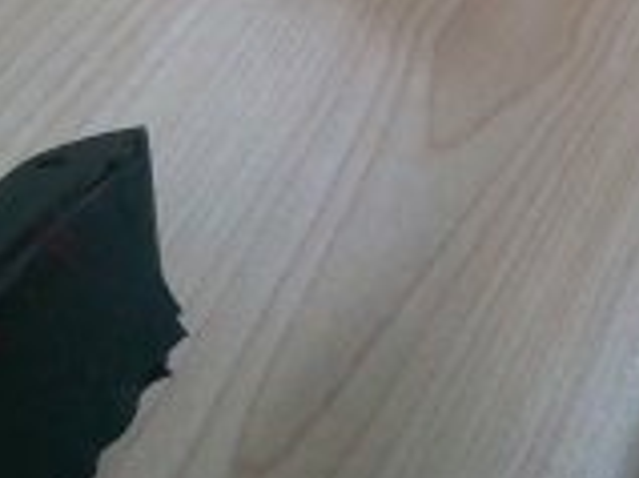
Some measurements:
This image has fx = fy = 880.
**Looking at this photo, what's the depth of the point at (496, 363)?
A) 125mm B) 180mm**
A

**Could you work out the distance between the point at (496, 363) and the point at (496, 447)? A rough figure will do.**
12mm

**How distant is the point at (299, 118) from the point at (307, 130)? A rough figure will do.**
3mm

